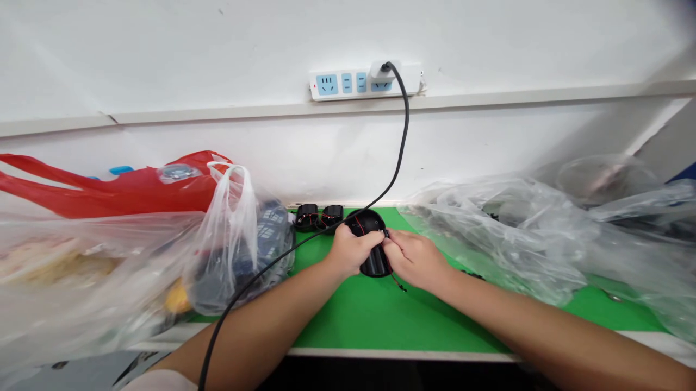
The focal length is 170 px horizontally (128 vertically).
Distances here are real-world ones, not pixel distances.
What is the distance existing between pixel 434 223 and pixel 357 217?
0.233 m

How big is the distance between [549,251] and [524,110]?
36.6cm

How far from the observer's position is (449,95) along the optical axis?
12.50 inches

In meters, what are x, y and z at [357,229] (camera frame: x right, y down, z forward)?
(0.009, 0.079, 0.302)

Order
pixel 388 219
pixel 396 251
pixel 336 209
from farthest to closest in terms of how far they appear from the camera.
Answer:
pixel 388 219, pixel 336 209, pixel 396 251

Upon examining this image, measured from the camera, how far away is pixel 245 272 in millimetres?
225

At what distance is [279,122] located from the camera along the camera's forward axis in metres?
0.359

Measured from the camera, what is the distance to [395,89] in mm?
290

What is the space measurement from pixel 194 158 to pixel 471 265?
0.661 meters

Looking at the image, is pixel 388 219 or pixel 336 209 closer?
pixel 336 209

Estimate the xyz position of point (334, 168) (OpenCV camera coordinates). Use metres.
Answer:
(-0.046, -0.092, 0.444)

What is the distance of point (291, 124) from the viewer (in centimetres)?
35.9

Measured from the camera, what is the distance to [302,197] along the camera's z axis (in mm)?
535

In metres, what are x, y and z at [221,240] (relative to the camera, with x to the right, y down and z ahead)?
(-0.182, 0.083, 0.238)

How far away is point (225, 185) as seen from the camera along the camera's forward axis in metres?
0.234

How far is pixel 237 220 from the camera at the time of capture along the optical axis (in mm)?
213

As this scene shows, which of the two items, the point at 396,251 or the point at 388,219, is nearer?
the point at 396,251

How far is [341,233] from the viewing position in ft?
0.921

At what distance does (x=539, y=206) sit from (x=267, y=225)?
550 millimetres

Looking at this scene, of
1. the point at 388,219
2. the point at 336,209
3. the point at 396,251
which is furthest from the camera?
the point at 388,219

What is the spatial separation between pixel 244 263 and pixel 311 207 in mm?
276

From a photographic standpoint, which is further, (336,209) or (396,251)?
(336,209)

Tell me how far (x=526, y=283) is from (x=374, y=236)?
0.838ft
